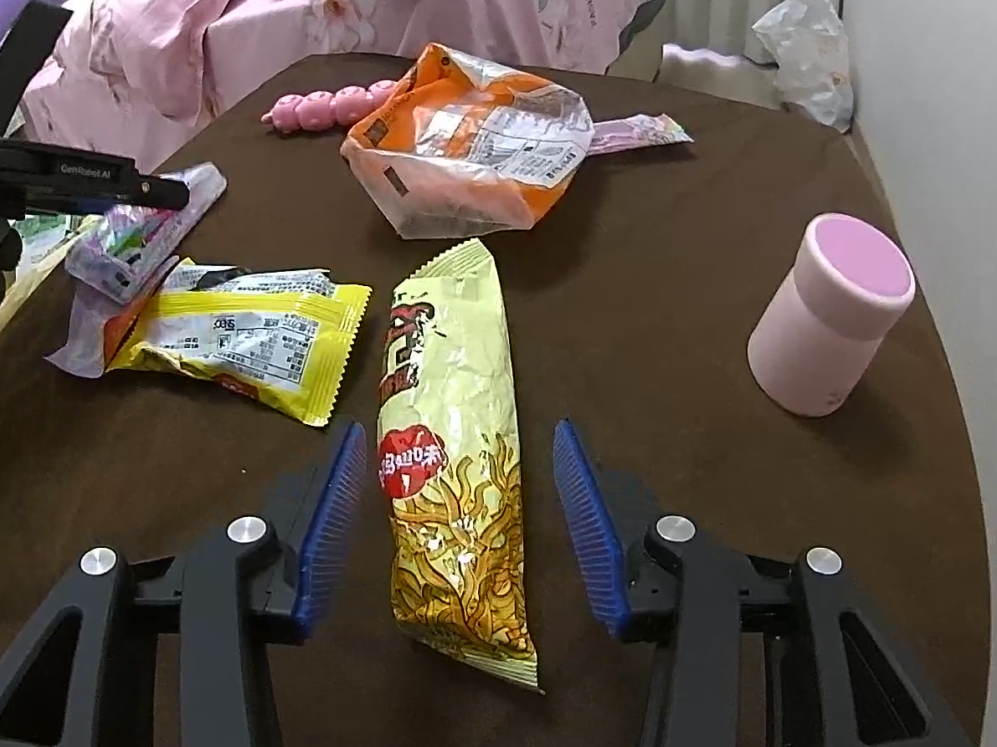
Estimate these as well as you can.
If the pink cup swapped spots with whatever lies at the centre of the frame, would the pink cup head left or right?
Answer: left
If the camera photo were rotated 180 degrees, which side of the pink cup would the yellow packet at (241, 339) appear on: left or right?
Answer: right
